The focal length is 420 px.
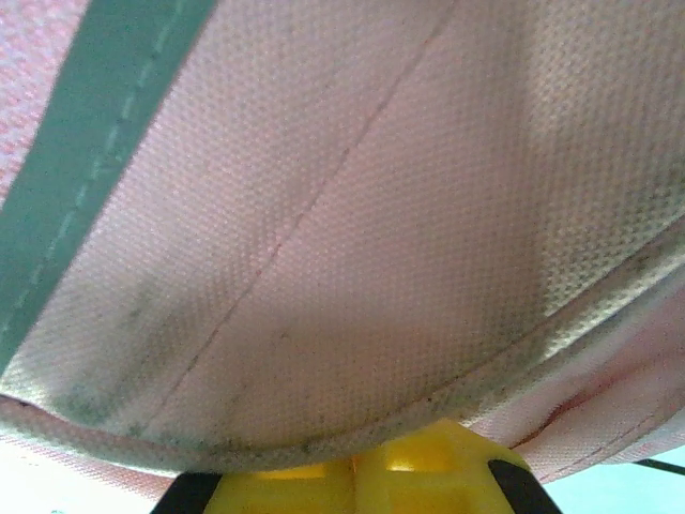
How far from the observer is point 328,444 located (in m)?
0.068

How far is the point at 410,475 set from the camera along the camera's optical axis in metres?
0.060

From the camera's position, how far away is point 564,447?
0.110m

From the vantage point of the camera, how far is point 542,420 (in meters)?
0.113

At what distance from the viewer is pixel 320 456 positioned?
2.53 inches

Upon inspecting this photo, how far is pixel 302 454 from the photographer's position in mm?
64

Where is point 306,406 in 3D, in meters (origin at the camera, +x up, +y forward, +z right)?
(-0.021, 0.061, -0.005)

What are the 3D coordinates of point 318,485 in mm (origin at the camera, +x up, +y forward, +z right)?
(-31, 58, -3)

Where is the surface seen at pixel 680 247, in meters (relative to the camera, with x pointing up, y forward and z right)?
(0.002, 0.048, 0.039)

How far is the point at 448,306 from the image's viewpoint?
0.056 meters

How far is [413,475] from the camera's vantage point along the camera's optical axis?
6.0 centimetres

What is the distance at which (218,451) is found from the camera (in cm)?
6.6
